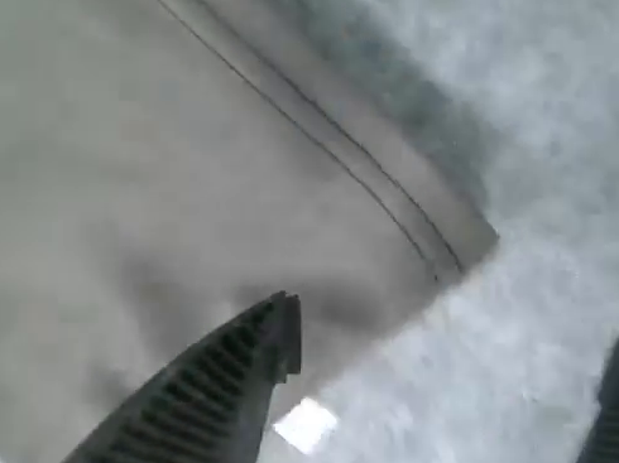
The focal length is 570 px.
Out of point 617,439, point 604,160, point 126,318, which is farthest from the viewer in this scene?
point 126,318

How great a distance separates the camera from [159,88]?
161mm

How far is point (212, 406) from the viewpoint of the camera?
9.7 centimetres

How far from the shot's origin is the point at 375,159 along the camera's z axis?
0.510 feet

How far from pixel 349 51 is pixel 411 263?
2.37 inches

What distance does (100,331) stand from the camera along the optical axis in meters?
0.184

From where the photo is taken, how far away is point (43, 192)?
17.8 cm

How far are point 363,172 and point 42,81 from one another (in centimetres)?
9.5

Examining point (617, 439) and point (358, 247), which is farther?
point (358, 247)

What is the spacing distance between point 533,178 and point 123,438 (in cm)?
12.1

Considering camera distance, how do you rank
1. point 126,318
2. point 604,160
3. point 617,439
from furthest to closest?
point 126,318
point 604,160
point 617,439

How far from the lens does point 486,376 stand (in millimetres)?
181

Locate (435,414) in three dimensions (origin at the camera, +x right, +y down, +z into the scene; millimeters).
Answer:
(42, 61, 189)

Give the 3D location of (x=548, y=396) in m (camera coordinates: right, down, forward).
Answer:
(0.076, 0.053, 0.179)

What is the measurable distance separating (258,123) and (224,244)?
3.8 centimetres

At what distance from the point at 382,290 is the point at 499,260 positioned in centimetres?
3.6

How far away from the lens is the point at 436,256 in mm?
160

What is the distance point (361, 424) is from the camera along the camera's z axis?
0.196m

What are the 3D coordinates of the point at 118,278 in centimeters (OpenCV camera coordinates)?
(-5.9, 1.5, 18.2)

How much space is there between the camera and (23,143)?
0.174 meters

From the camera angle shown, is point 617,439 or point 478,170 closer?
point 617,439

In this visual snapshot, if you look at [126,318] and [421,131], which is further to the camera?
[126,318]

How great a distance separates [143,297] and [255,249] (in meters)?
0.040
